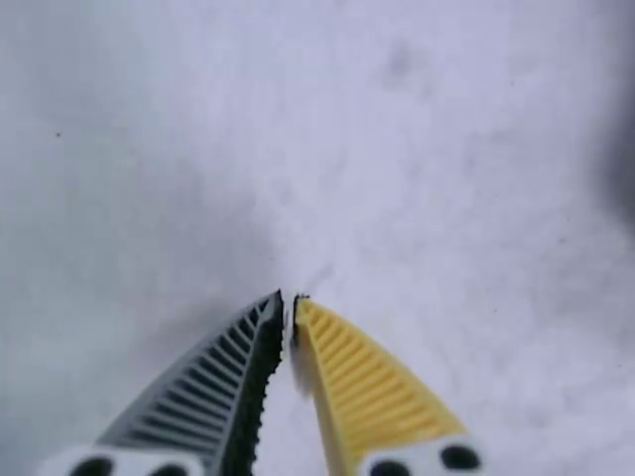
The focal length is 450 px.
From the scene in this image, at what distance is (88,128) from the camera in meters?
0.15

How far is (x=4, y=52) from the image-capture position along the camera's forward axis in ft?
0.48

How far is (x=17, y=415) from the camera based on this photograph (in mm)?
143

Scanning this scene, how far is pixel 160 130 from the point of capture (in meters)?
0.15

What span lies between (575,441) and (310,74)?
0.15 meters

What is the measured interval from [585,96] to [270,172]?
0.10 meters

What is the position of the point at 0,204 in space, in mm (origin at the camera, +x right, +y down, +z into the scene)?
(-103, -12, 145)

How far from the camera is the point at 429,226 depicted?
0.476ft

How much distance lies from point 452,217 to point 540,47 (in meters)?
0.06

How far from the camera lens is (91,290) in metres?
0.14

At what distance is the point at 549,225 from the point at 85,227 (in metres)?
0.15

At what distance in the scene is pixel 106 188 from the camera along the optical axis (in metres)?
0.14

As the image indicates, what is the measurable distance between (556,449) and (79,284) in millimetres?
161

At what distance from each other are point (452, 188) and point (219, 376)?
9.3cm

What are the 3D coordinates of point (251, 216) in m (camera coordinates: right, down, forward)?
(-0.022, -0.009, 0.145)

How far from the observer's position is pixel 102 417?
0.471 ft

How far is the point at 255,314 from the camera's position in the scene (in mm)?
121

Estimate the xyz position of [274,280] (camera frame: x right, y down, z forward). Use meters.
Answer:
(-0.014, 0.012, 0.144)
